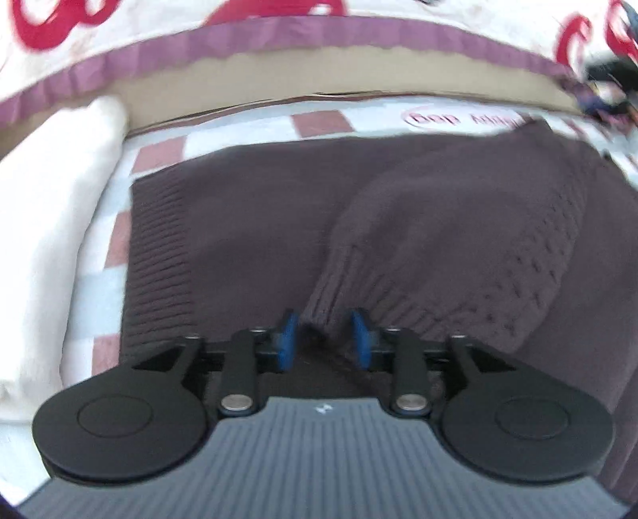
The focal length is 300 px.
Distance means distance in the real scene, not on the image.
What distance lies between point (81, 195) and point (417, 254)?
30.8 cm

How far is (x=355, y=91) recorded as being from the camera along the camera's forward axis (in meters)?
0.398

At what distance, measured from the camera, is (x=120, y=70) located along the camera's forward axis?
257mm

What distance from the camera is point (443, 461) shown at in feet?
0.140

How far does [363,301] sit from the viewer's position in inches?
6.37

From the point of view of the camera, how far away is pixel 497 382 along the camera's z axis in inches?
2.46

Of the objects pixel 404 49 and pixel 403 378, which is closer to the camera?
pixel 403 378

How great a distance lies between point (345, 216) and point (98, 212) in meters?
0.265

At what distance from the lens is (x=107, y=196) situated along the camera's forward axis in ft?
0.892

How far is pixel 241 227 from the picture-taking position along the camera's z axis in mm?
202

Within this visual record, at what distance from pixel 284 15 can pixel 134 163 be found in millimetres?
265

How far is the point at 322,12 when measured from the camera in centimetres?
28.5

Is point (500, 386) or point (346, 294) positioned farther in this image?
point (346, 294)

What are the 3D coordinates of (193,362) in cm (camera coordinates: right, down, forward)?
(-3.8, 3.2, 7.8)

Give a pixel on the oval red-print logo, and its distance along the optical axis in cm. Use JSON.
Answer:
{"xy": [458, 118], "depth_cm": 40.1}

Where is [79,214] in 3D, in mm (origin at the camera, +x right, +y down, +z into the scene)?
(-233, -37, 212)

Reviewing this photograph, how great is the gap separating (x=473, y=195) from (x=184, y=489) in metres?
0.242

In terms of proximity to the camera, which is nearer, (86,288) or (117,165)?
(86,288)
